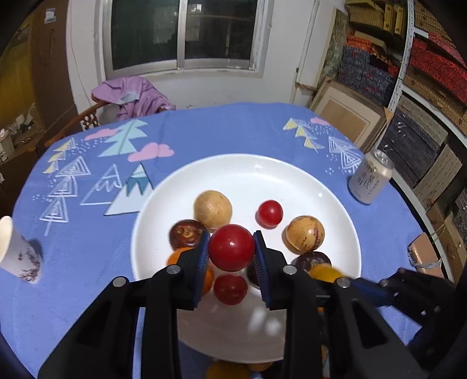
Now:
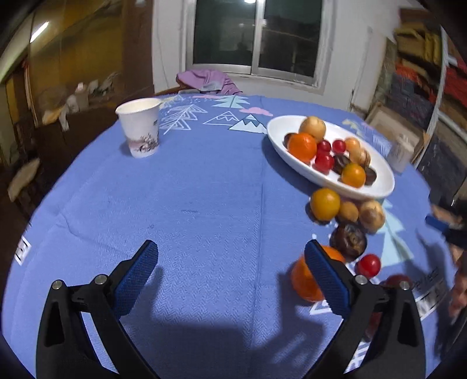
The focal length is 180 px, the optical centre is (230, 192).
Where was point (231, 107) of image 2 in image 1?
[120, 154]
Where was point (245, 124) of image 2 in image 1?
[128, 194]
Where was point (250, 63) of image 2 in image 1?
[176, 57]
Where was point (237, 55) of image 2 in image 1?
[160, 50]
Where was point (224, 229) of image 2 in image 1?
out of view
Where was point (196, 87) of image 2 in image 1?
[113, 100]
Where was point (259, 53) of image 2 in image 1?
[185, 43]
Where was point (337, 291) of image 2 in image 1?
on the gripper
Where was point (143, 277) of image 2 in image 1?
on the gripper
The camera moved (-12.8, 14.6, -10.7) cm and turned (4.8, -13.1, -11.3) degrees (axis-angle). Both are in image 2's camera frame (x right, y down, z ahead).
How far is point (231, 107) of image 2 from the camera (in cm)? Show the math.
In image 1: (120, 154)
Lens distortion: too large to triangulate
Depth by eye ≈ 45.0 cm
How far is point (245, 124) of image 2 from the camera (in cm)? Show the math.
In image 1: (128, 194)
Lens distortion: too large to triangulate
Depth by eye ≈ 37.5 cm
